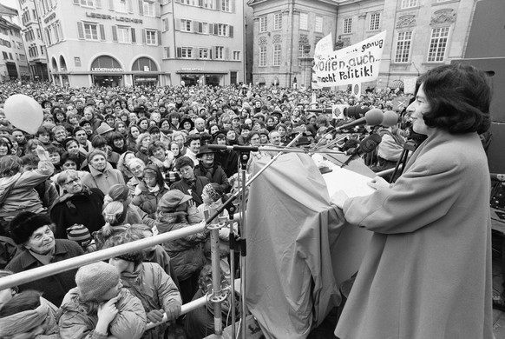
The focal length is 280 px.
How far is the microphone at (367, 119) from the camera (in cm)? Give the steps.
Opposite edges: (335, 127), (383, 121)
Actual span across the line of sight ≈ 25.2 cm
Span in the image = √((383 - 335)² + (127 - 121)²) = 48 px
Depth = focal length · actual span / span in the image = 280 · 25.2 / 48 = 147.0 cm
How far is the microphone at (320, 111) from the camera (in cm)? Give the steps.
Opposite edges: (306, 110), (332, 110)
Actual span across the line of sight ≈ 20.3 cm
Span in the image = 332 - 306 = 26 px
Depth = focal length · actual span / span in the image = 280 · 20.3 / 26 = 218.6 cm
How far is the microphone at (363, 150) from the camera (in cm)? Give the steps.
Opposite edges: (340, 166), (381, 138)
Actual span across the line of sight ≈ 31.2 cm
Span in the image = √((381 - 340)² + (166 - 138)²) = 50 px
Depth = focal length · actual span / span in the image = 280 · 31.2 / 50 = 174.7 cm
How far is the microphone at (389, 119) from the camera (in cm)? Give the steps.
Opposite edges: (382, 119), (398, 119)
Actual span across the line of sight ≈ 8.8 cm
Span in the image = 398 - 382 = 16 px
Depth = focal length · actual span / span in the image = 280 · 8.8 / 16 = 154.0 cm
